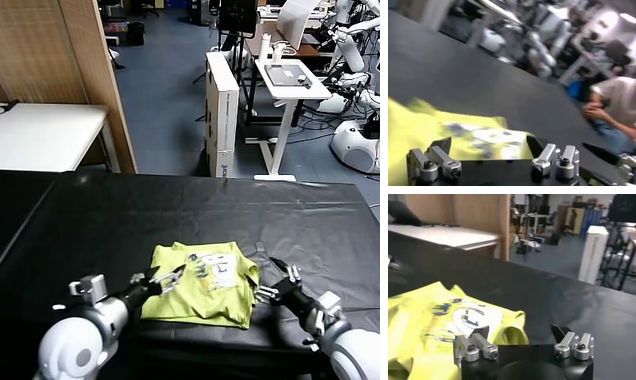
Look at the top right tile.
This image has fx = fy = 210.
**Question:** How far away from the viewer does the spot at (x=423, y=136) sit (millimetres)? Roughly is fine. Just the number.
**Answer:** 262

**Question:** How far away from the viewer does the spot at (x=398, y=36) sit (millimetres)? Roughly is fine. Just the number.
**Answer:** 418

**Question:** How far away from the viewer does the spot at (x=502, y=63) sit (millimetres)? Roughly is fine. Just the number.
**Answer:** 664

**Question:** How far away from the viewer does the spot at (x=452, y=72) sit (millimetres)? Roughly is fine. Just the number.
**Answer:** 448

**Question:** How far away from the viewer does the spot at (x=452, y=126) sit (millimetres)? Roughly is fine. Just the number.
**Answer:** 321

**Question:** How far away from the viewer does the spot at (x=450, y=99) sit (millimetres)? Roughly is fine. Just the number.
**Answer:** 380

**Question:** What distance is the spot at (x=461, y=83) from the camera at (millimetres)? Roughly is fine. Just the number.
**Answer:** 441

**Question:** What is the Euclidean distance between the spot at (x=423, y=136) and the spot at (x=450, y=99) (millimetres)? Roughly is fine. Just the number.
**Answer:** 127

